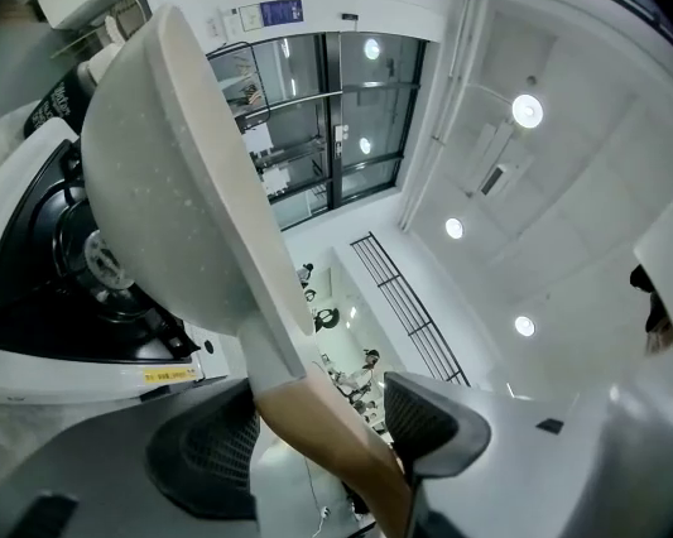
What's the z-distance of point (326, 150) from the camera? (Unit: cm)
roughly 308.0 centimetres
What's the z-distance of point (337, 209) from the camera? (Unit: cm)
roughly 431.8 centimetres
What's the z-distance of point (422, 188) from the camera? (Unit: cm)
roughly 427.0 centimetres
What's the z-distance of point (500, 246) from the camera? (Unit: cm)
roughly 361.8 centimetres
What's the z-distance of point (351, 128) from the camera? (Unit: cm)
roughly 299.7 centimetres
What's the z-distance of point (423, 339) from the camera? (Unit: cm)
roughly 419.4 centimetres
